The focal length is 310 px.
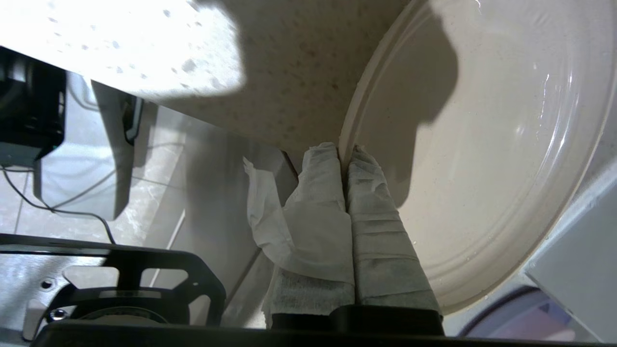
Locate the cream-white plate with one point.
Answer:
(481, 145)

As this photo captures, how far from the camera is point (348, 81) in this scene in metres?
0.15

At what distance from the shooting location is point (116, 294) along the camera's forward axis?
23.0 cm

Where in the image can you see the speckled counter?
[299,73]
